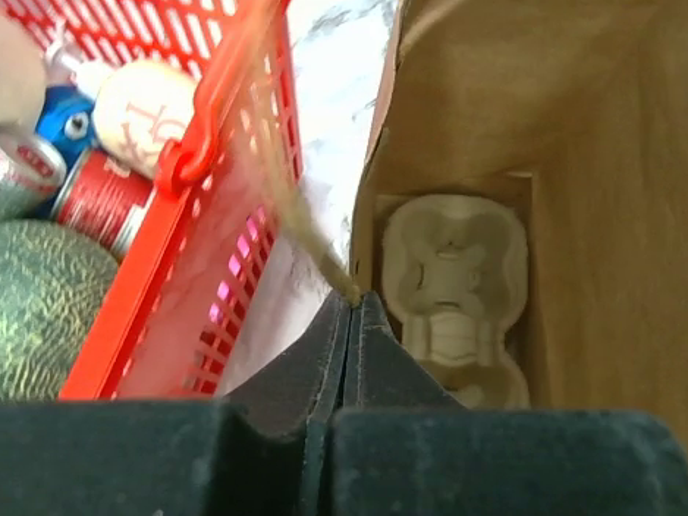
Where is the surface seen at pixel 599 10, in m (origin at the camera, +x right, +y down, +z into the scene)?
(0.117, -0.113, 0.250)

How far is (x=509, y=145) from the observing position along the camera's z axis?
1.173 ft

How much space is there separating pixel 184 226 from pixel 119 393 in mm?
78

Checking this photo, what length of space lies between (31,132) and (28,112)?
0.015 m

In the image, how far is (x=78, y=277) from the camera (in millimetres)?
337

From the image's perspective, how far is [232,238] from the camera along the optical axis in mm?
349

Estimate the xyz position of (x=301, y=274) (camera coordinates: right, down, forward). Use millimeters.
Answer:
(-34, 13, 473)

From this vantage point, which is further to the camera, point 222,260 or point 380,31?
point 380,31

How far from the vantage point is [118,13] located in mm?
395

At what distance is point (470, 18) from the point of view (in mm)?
261

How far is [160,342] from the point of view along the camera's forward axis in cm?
28.8

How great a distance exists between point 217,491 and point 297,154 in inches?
16.36

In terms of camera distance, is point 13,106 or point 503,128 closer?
point 503,128

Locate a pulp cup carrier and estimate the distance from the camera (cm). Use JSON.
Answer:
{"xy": [456, 293], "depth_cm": 40.1}

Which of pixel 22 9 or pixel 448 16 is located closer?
pixel 448 16

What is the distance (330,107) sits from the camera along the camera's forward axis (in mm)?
518

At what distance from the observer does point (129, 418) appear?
3.5 centimetres

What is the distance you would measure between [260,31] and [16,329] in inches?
7.87
